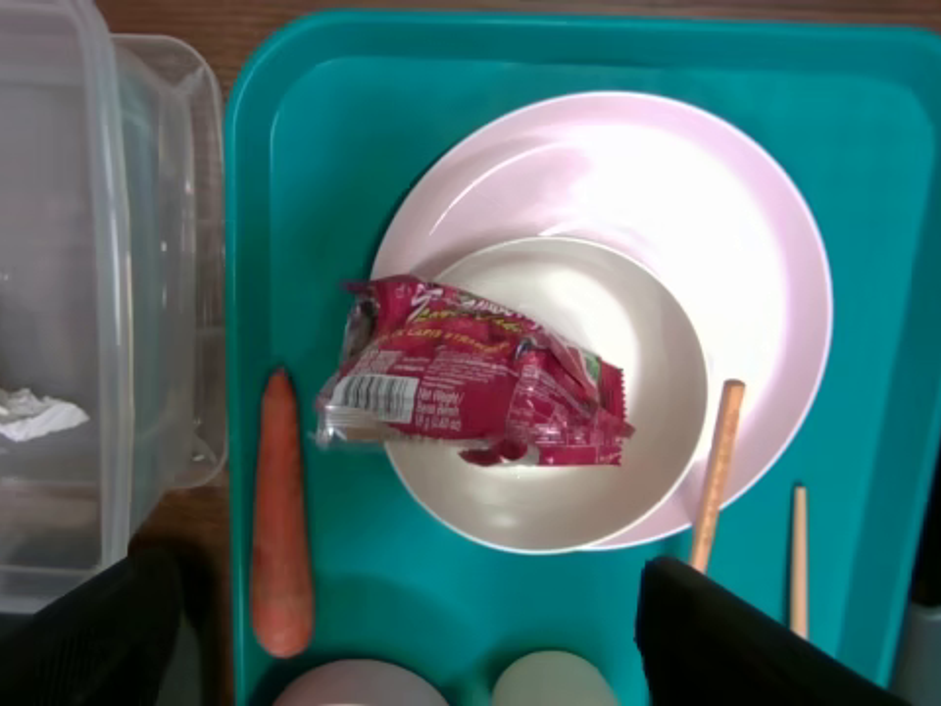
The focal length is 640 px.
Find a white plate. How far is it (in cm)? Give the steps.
Pixel: (620, 169)
Edges: (462, 143), (823, 372)
Apparent span = sqrt((823 - 462)^2 + (372 - 143)^2) = 428 px
Physical span: about 17.2 cm
Depth = focal length * physical span / apparent span = 640 * 17.2 / 428 = 25.7 cm
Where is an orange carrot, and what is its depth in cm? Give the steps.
Pixel: (281, 585)
Edges: (269, 382), (285, 658)
Apparent span = sqrt((285 - 269)^2 + (658 - 382)^2) = 276 px
Physical span: about 12.4 cm
Depth = focal length * physical span / apparent span = 640 * 12.4 / 276 = 28.8 cm
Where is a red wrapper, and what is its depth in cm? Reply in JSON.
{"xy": [459, 375], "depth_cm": 22.6}
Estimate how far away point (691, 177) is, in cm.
25.4
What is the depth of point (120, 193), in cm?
17.1
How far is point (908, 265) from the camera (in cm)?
26.7
